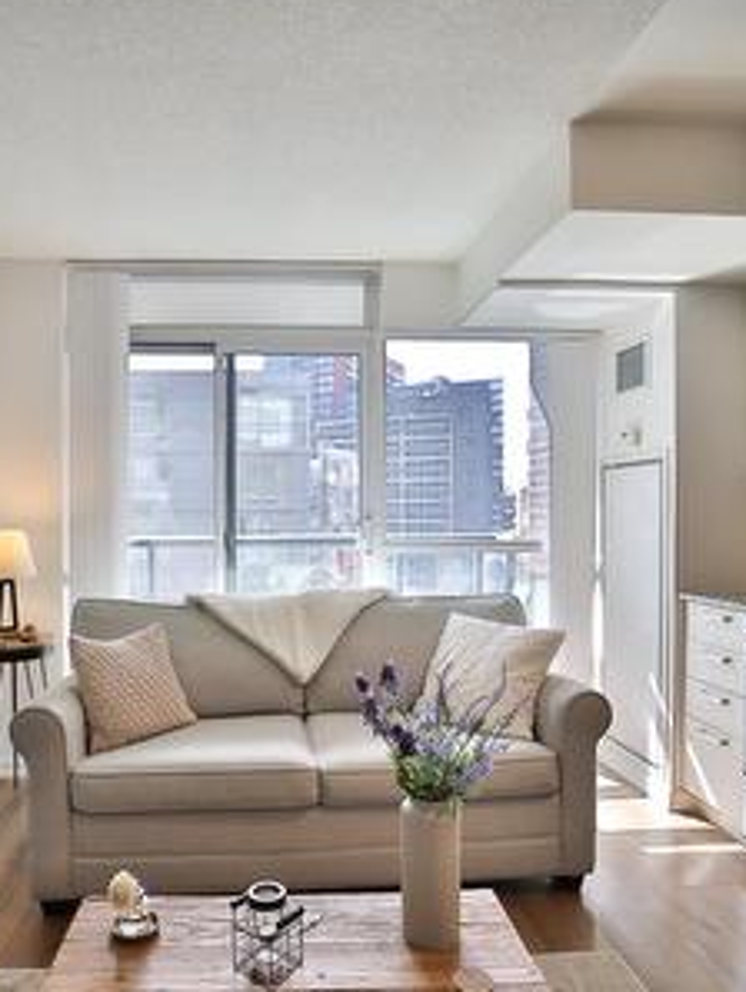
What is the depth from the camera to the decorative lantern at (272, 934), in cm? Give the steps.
Opposite edges: (267, 880), (267, 988)
Physical size across the line of sight ≈ 21.2 cm
Size in the image = 988 - 880 = 108 px
Focal length ≈ 850 px
Depth = focal length · physical size / size in the image = 850 · 21.2 / 108 = 166.9 cm
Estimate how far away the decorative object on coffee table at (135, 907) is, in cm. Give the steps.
Opposite edges: (126, 870), (134, 943)
Physical size across the line of sight ≈ 15.9 cm
Size in the image = √((134 - 126)² + (943 - 870)²) = 73 px
Depth = focal length · physical size / size in the image = 850 · 15.9 / 73 = 185.1 cm
